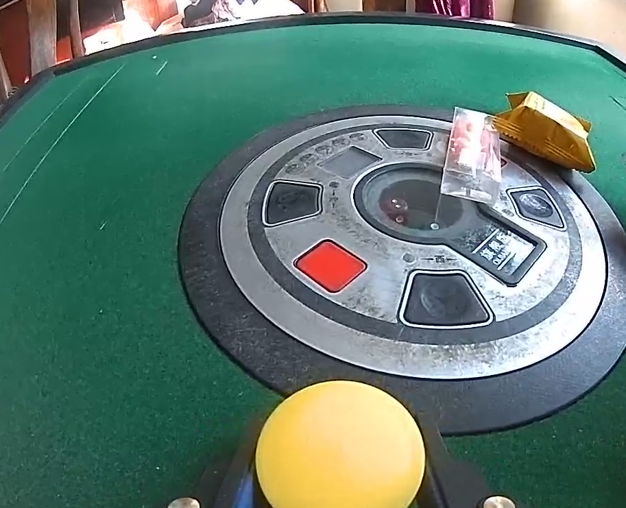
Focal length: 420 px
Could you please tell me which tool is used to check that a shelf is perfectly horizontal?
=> A spirit level
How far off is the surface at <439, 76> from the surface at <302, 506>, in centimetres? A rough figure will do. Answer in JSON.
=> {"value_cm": 35}
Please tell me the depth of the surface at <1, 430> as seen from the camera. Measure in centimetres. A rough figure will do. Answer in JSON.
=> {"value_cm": 12}
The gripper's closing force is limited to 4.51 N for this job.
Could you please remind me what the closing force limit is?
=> The closing force is limited to 4.51 N.
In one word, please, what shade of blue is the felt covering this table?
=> Green
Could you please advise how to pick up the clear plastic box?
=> Grip it lightly by its sides so the thin plastic isn't crushed.
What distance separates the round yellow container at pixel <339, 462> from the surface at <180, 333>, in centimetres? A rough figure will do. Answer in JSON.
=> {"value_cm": 9}
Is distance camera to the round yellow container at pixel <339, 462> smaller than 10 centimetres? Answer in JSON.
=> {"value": true}
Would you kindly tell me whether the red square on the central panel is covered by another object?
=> No, it's uncovered.
